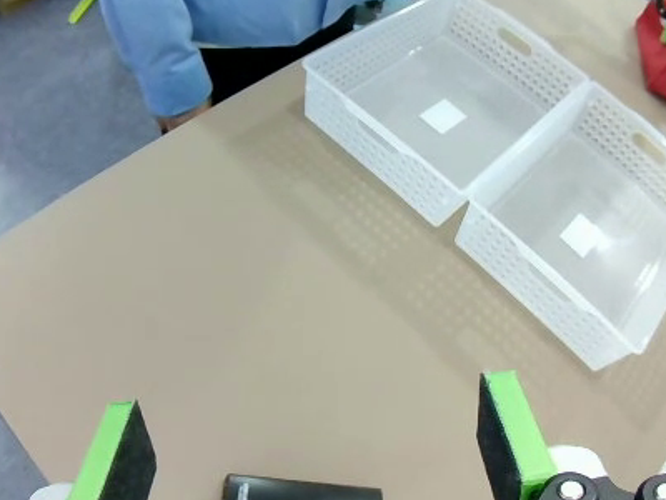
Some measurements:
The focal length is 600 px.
**Point (340, 482) vs point (450, 240), which is nearer the lens?**
point (340, 482)

**Check whether the distance from the camera to point (182, 390) exceeds 10 inches.**
yep

**I'm trying to figure out if point (560, 15) or point (360, 59) is closer to the camera. Which?**
point (360, 59)

**From the camera, how far is point (55, 85), in inches? Leave out the unit.**
70

**What's the distance from my viewpoint to point (300, 182), in inches? Leave out the unit.**
24

**How far do you reckon point (360, 59) is from point (300, 182), in inches? Leave out the unit.**
7

